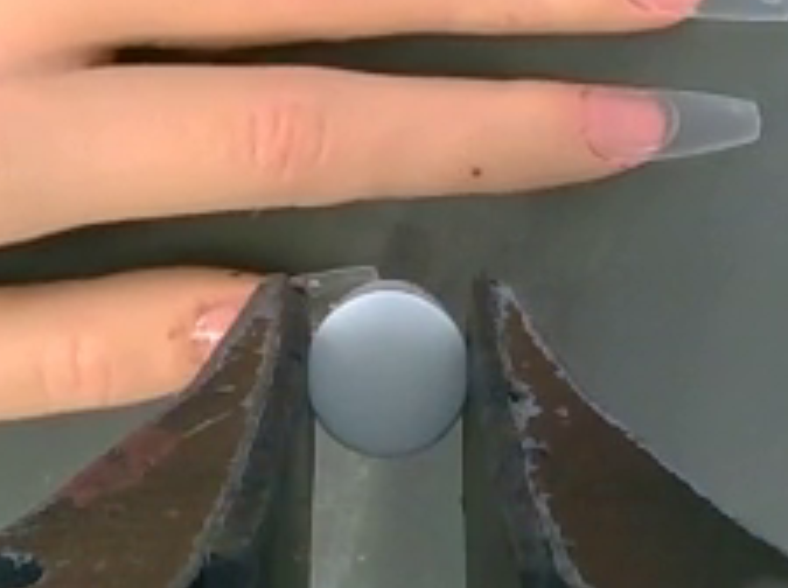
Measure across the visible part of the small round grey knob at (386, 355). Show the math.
Actual size ≈ 1.6 cm
Endpoints: (386, 281), (386, 456)
Size in pixels = 456 - 281 = 175 px
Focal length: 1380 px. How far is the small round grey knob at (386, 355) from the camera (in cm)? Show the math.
Distance from the camera = focal length × actual size / size in pixels = 1380 × 1.6 / 175 = 12.6 cm
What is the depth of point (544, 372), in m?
0.114
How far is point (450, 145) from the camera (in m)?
0.167
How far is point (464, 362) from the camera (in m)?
0.128
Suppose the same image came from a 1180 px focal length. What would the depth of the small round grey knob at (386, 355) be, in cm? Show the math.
Distance from the camera = focal length × actual size / size in pixels = 1180 × 1.6 / 175 = 10.8 cm
